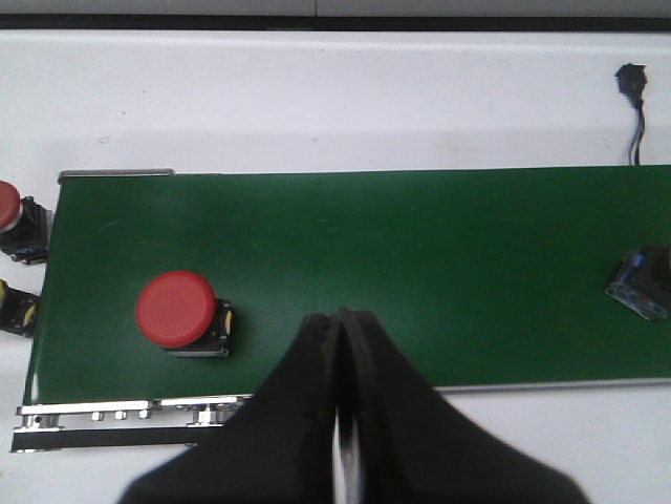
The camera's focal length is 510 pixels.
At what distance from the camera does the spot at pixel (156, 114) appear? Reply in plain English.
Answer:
Its depth is about 450 mm.
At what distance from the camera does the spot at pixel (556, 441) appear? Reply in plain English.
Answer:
Its depth is about 368 mm.
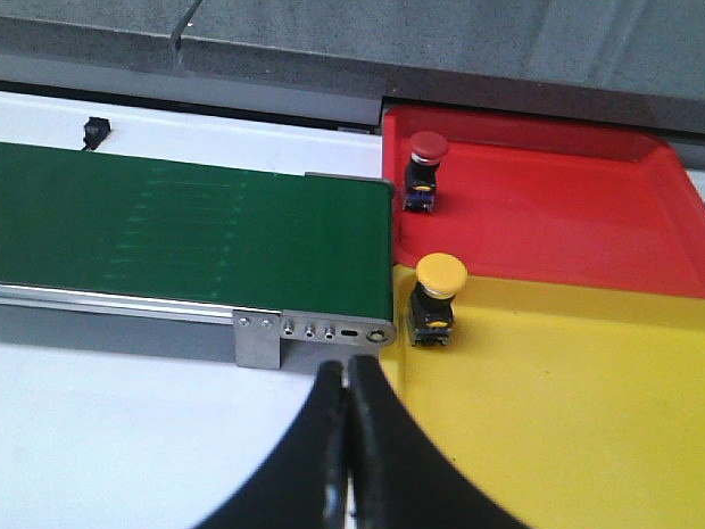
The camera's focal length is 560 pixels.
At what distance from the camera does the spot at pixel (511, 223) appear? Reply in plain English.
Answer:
Its depth is about 566 mm.
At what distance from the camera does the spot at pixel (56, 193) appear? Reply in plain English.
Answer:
Its depth is about 435 mm.
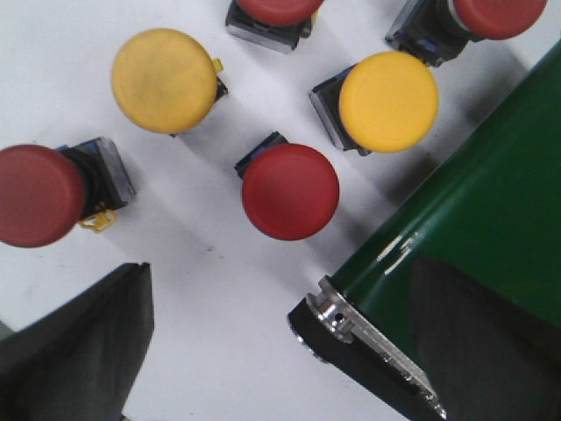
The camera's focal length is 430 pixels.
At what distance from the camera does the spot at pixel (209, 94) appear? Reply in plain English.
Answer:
Its depth is about 160 mm.
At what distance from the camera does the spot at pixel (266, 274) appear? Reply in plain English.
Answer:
Its depth is about 247 mm.
